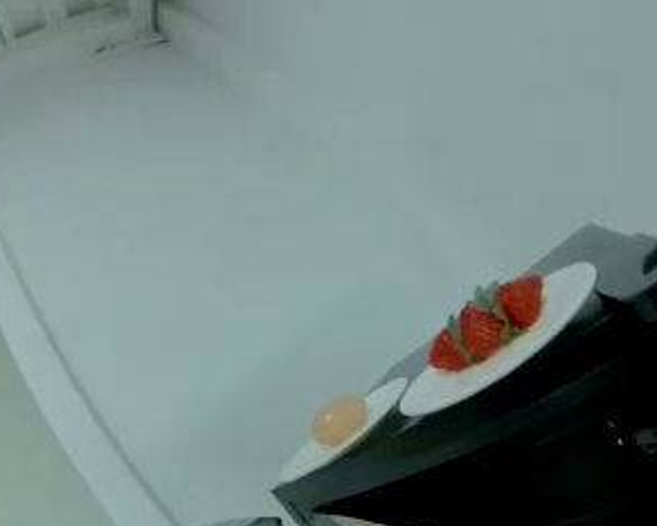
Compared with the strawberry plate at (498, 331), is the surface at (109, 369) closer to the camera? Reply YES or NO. NO
